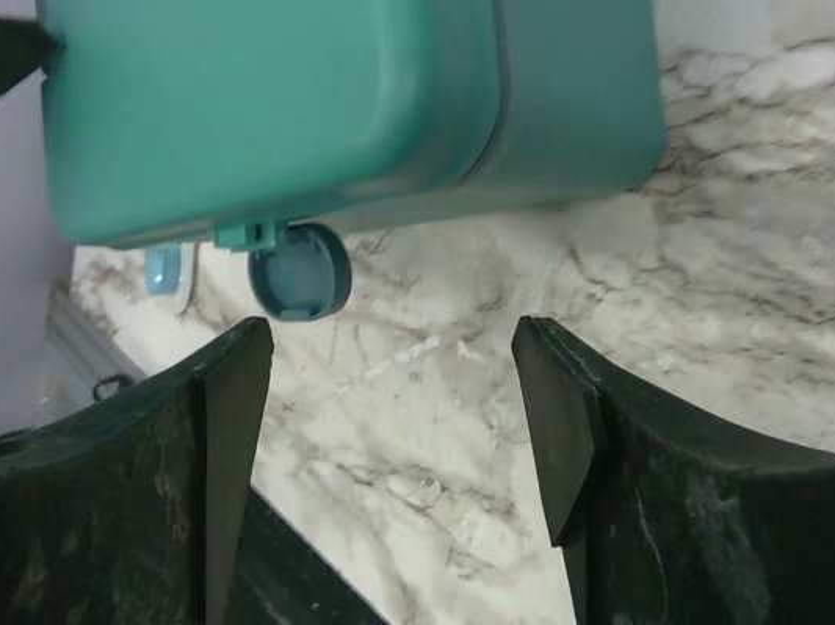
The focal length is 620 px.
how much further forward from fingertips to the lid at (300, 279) 53 mm
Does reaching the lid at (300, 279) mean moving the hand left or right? left
